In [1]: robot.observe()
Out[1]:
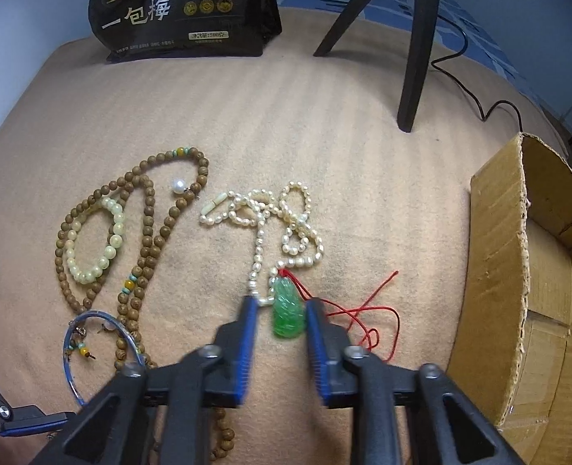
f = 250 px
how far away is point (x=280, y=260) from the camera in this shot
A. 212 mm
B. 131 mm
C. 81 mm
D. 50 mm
B.
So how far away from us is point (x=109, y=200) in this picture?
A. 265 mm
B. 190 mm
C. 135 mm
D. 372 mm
C.
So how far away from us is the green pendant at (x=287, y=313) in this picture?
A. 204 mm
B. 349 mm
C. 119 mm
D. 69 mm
C.
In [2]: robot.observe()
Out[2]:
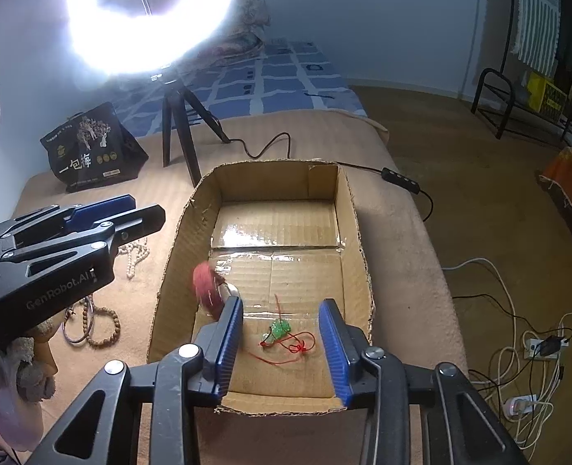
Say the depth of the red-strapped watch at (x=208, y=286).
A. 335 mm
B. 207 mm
B.
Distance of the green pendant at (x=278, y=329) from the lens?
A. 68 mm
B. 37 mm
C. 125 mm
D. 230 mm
D.
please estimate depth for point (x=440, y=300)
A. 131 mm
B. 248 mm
B.
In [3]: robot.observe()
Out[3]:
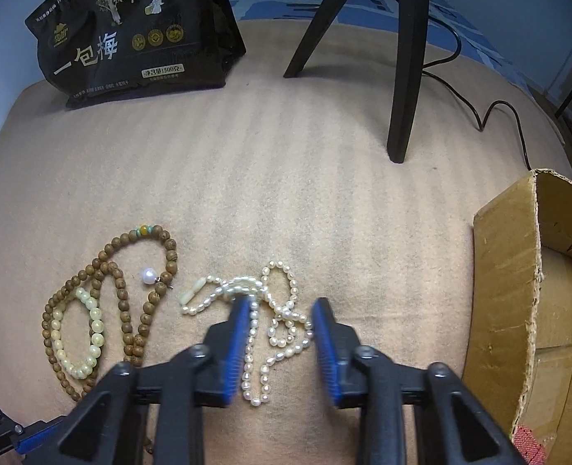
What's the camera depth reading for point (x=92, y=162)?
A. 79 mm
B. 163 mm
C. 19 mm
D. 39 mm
B.
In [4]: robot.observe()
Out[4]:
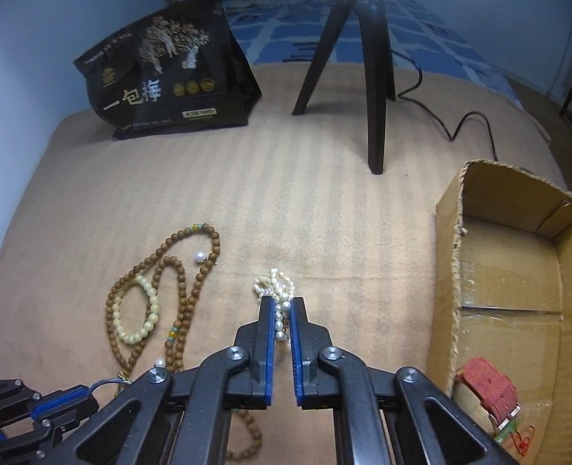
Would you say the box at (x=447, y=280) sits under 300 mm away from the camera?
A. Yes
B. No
A.
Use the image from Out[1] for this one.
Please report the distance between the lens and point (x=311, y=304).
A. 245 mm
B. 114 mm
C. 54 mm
B.
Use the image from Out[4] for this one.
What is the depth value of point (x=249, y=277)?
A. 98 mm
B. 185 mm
B.
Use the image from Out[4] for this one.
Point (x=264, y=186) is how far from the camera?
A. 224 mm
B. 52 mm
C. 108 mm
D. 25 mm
A.
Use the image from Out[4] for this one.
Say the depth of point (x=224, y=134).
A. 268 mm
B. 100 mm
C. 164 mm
A.
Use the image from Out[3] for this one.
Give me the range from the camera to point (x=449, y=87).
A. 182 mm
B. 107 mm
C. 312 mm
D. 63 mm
A.
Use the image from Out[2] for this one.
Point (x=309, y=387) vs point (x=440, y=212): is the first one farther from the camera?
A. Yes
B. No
B.
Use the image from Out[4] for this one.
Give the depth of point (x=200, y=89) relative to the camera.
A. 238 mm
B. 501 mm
A.
